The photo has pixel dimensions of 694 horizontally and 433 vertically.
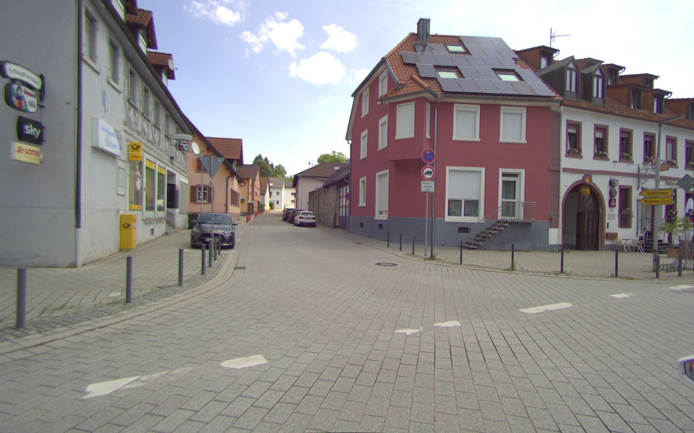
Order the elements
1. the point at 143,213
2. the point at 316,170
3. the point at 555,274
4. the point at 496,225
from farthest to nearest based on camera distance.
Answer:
the point at 316,170, the point at 496,225, the point at 143,213, the point at 555,274

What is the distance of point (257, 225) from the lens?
99.8ft

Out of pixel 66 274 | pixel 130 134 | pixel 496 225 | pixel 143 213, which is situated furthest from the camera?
pixel 496 225

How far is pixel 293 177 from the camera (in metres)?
68.9

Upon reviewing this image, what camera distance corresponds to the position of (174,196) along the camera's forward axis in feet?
72.6

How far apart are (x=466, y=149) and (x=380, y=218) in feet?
20.2

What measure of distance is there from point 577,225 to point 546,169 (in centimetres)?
433

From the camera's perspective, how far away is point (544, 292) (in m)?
7.54

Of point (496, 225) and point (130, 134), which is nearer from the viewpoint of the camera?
point (130, 134)

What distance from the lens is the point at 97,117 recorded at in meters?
10.4

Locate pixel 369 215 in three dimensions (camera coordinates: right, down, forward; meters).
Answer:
(1.33, -0.24, 23.28)

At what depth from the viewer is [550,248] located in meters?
18.8

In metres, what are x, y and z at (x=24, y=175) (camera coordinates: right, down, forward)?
(-8.32, -1.08, 9.10)

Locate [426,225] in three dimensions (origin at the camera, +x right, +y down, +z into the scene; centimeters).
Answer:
(404, 33, 1878)

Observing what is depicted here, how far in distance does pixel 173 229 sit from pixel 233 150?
1849cm

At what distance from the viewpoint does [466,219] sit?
18.9 metres

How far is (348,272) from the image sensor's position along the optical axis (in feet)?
31.5

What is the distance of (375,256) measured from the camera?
533 inches

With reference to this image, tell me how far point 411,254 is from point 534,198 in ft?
30.2

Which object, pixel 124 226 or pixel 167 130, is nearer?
pixel 124 226

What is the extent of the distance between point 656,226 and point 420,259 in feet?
48.7

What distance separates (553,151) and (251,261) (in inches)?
669

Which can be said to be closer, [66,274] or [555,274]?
[66,274]
